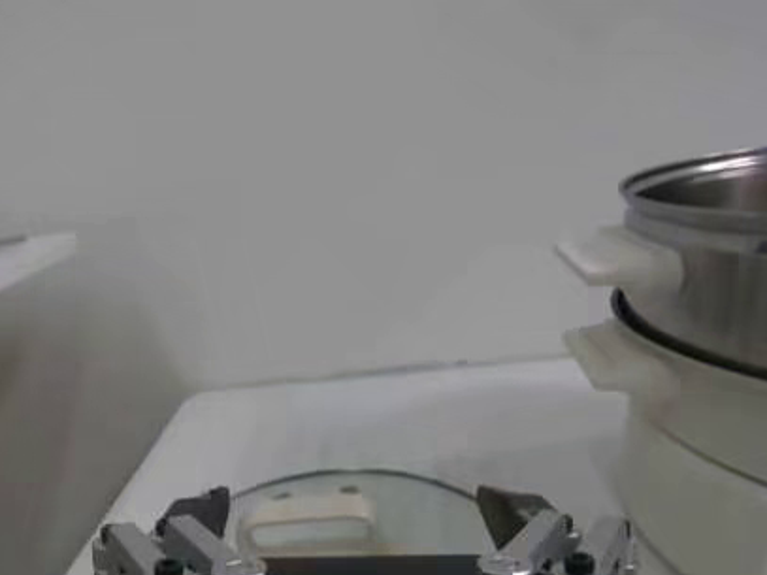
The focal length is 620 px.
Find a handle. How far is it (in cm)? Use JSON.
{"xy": [615, 259], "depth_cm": 31.7}
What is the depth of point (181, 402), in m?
0.746
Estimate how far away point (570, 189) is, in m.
0.623
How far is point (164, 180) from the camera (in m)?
0.655
